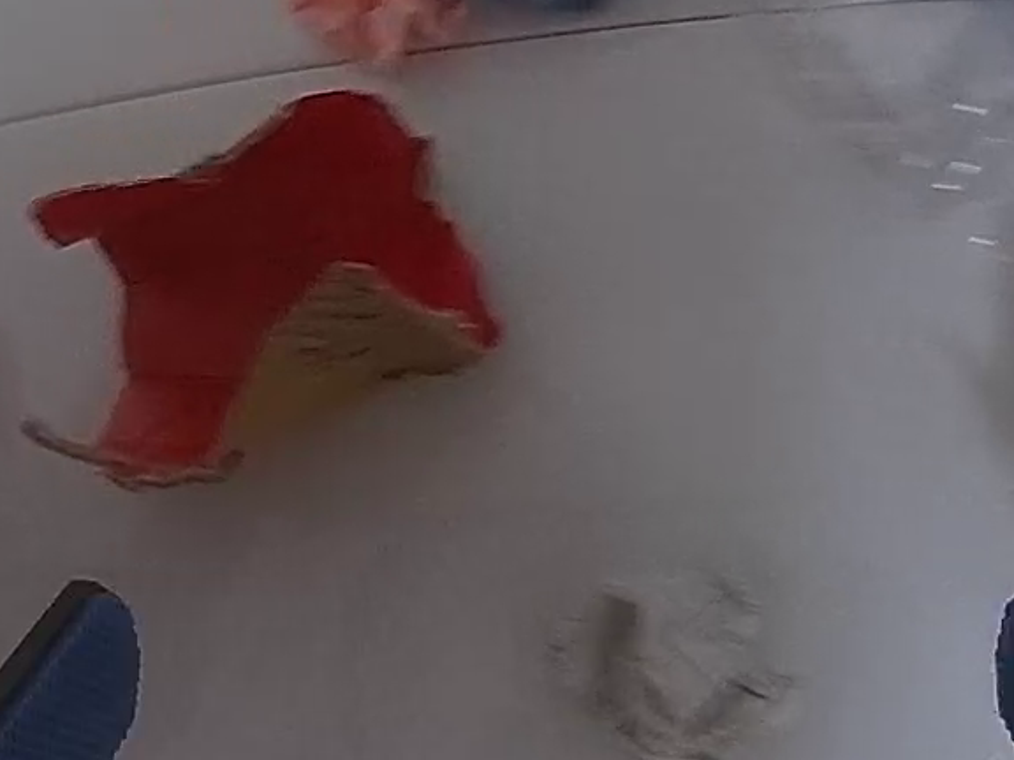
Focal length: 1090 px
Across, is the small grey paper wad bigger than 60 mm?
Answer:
No
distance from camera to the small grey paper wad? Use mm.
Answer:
Around 196 mm
